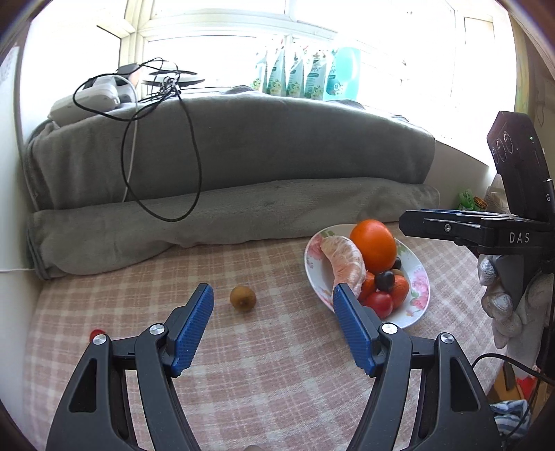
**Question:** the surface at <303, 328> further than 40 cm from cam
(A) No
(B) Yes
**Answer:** A

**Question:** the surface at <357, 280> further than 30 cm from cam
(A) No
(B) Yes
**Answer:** A

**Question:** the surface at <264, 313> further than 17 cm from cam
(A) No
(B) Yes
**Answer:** B

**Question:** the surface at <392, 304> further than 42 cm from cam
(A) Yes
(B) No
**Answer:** B

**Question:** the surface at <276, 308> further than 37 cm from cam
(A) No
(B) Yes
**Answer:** A

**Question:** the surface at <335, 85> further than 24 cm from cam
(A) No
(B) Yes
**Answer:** B

